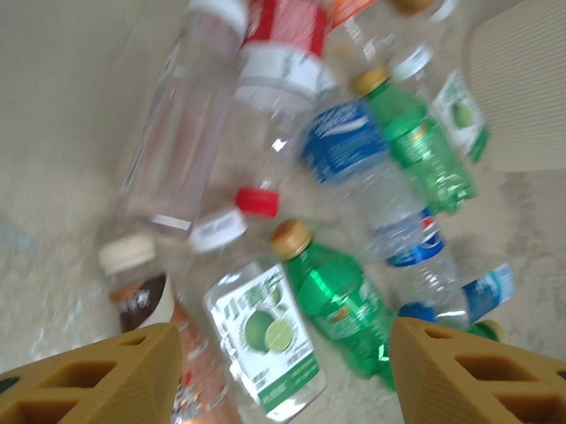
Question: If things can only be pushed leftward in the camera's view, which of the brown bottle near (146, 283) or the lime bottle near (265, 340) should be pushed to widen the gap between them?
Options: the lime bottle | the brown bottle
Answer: the brown bottle

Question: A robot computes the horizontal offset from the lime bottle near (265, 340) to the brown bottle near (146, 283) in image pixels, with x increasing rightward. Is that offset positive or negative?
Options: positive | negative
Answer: negative

